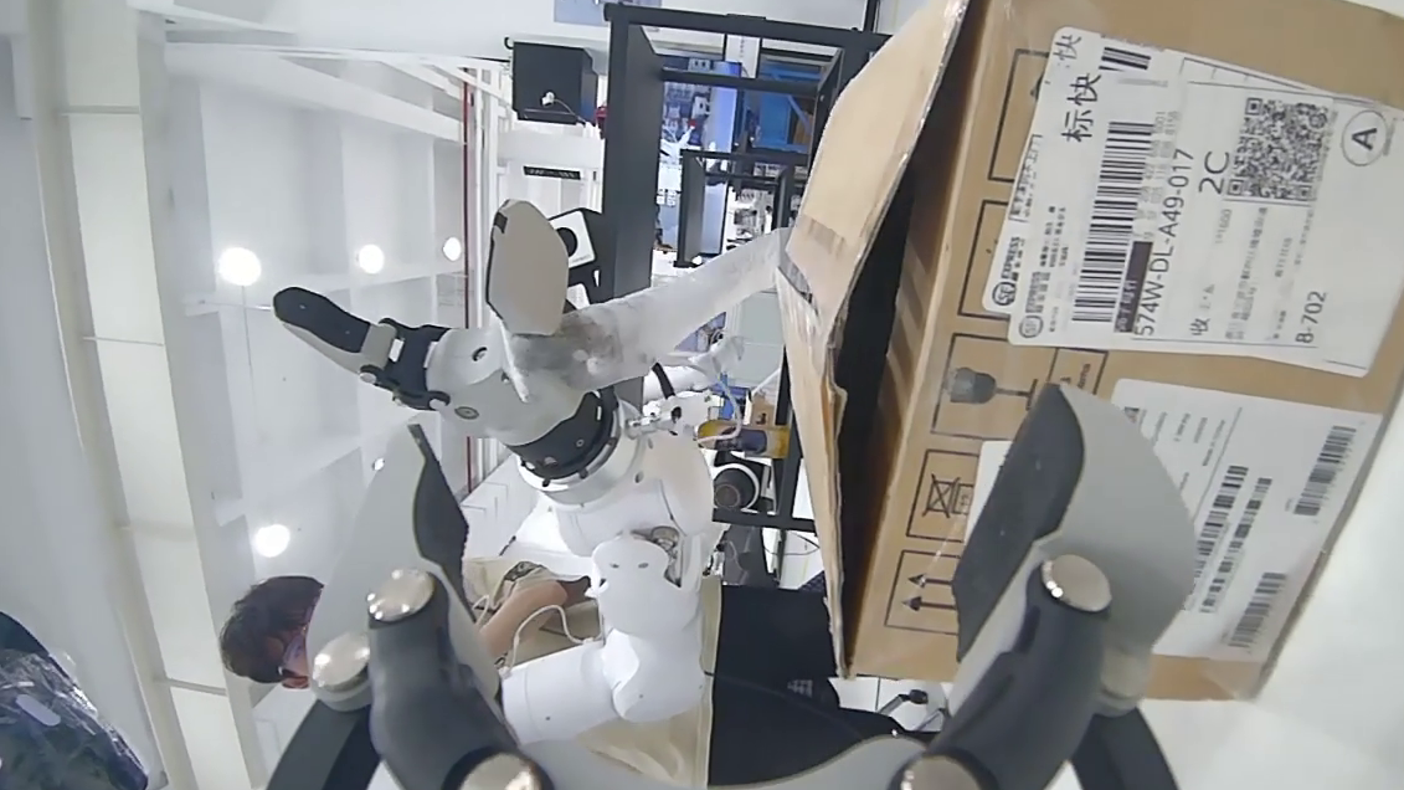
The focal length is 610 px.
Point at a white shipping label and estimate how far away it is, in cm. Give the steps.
Location: (1229, 193)
Opposite edges: (1187, 351), (1258, 72)
Size in pixels = sqrt((1258 - 1187)**2 + (351 - 72)**2) = 288 px
Real size ~ 8.0 cm
Distance from the camera = focal length * real size / size in pixels = 610 * 8.0 / 288 = 16.9 cm
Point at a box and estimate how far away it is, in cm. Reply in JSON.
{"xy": [941, 257], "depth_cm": 17.4}
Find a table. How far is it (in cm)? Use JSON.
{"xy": [1400, 769], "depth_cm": 17.0}
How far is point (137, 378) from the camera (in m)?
2.871
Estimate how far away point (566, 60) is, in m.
3.543
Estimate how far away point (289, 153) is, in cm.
360.7
